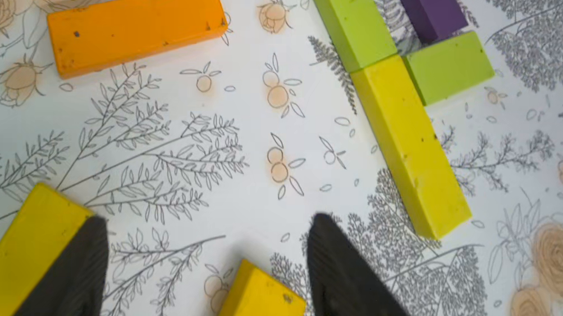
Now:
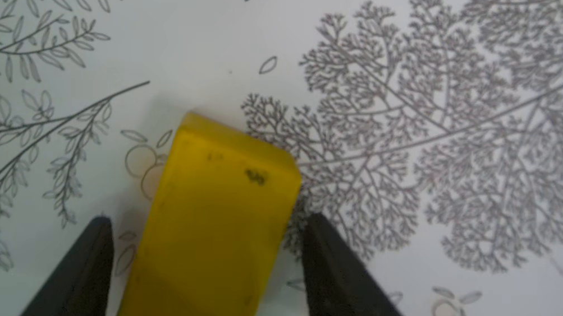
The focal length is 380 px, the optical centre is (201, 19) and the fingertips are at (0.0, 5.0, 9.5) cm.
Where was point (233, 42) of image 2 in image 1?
[270, 221]
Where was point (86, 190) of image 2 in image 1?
[178, 302]
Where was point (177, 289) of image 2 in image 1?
out of view
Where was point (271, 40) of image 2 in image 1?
[288, 223]
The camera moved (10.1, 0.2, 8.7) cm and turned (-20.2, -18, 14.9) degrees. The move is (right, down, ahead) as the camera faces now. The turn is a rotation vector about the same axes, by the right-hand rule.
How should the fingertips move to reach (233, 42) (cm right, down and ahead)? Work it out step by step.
In image 1: (270, 221)
Lens distortion: small
Corrected for the turn = (270, 221) rotated by (20.2, 18, -14.9) degrees = (425, 46)
Disparity in x = 425 - 233 = 192 px
Pixels from centre = 425 - 201 = 224 px
Depth = (focal length * move right - pixels from centre * move ahead) / disparity = (380 * 10.1 - 224 * 8.7) / 192 = (3838 - 1948.8) / 192 = 1889.2 / 192 = 9.8 cm
Right of the camera = (x - centre x) * depth / focal length = (233 - 201) * 9.8 / 380 = 0.8 cm
Down from the camera = (y - centre y) * depth / focal length = (42 - 19) * 9.8 / 380 = 0.6 cm
From the fingertips = (right, down, depth) - fingertips = (0.8, 0.6, 9.8) - (0.0, 5.0, 9.5) = (0.8, -4.4, 0.3) cm
Would the fingertips close on that exact spot? no
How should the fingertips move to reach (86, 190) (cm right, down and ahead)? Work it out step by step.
In image 1: (178, 302)
Lens distortion: small
Corrected for the turn = (178, 302) rotated by (20.2, 18, -14.9) degrees = (343, 123)
Disparity in x = 343 - 86 = 257 px
Pixels from centre = 343 - 201 = 142 px
Depth = (focal length * move right - pixels from centre * move ahead) / disparity = (380 * 10.1 - 142 * 8.7) / 257 = (3838 - 1235.4) / 257 = 2602.6 / 257 = 10.1 cm
Right of the camera: about -3.1 cm
Down from the camera: about 4.3 cm
From the fingertips = (right, down, depth) - fingertips = (-3.1, 4.3, 10.1) - (0.0, 5.0, 9.5) = (-3.1, -0.7, 0.6) cm
Would the fingertips close on that exact spot? maybe
